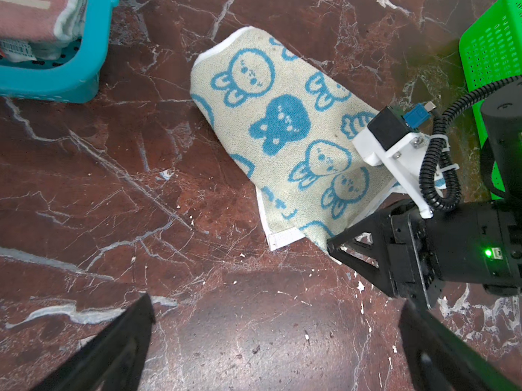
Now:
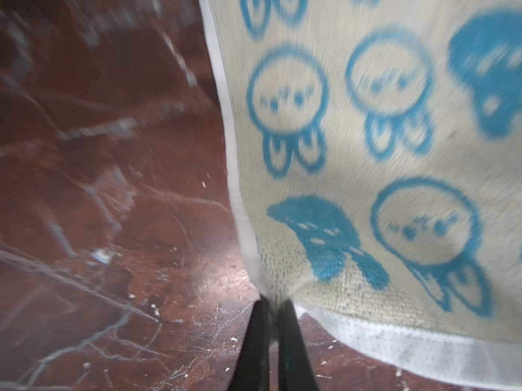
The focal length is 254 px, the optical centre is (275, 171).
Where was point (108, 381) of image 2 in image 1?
[145, 277]
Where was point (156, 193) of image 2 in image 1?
[206, 140]
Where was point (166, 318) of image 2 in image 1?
[198, 228]
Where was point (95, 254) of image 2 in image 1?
[162, 172]
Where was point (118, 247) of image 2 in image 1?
[177, 170]
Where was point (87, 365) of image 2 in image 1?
[133, 259]
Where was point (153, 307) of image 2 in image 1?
[191, 218]
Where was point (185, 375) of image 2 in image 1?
[203, 282]
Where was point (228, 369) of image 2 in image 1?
[235, 282]
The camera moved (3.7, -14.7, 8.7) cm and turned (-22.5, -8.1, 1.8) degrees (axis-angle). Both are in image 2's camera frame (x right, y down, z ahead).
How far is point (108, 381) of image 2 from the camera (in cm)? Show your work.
Match in image 1: (145, 277)
Lens distortion: small, but non-square pixels can throw off triangulation
Estimated depth ≈ 18.3 cm
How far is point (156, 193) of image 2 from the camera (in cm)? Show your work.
Match in image 1: (206, 140)
Lens distortion: small
Corrected for the turn = (206, 140) rotated by (22.5, 8.1, -1.8) degrees = (234, 32)
Parallax in y = 32 - 193 = -161 px
Pixels from centre = 32 - 171 = -139 px
Depth = (focal length × move down - pixels from centre × move ahead) / parallax = (254 × (-14.7) - (-139) × 8.7) / (-161) = (-3733.8 - (-1209.3)) / (-161) = -2524.5 / (-161) = 15.7 cm
